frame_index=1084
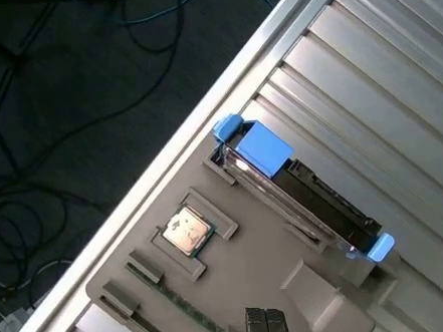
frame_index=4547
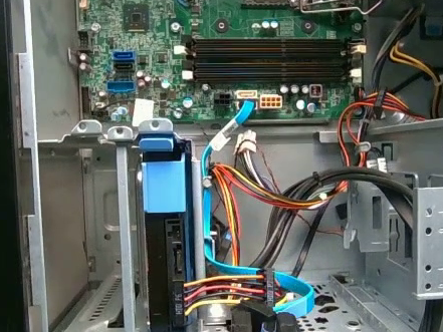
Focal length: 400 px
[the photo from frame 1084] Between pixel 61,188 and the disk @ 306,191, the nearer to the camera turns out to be the disk @ 306,191.
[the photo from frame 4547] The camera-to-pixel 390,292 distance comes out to 31.6 cm.
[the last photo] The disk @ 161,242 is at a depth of 21.2 cm.
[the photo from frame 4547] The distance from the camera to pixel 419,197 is 20.9 cm.
